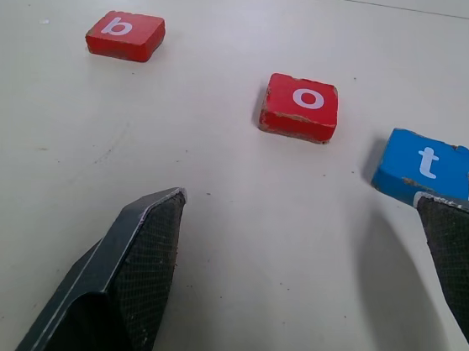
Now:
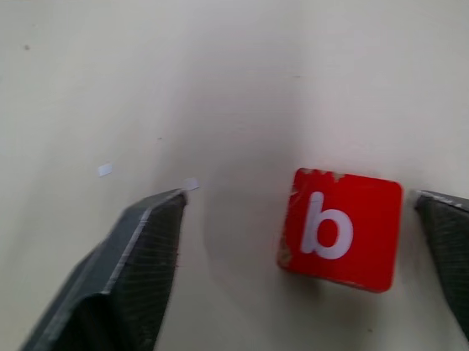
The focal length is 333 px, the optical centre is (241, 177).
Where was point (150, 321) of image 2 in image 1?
on the gripper
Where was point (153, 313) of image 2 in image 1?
on the gripper
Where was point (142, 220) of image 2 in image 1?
on the gripper
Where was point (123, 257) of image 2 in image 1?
on the gripper
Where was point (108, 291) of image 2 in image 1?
on the gripper
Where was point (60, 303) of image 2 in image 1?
on the gripper
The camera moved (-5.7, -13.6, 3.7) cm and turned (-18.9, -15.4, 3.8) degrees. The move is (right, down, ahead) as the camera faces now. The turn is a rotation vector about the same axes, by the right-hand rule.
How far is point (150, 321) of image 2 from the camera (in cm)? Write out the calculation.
Same point in image 1: it moves with the camera, so can't triangulate
Estimated depth: about 6.9 cm
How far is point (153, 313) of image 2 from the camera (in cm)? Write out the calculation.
Same point in image 1: it moves with the camera, so can't triangulate
Estimated depth: about 7.0 cm
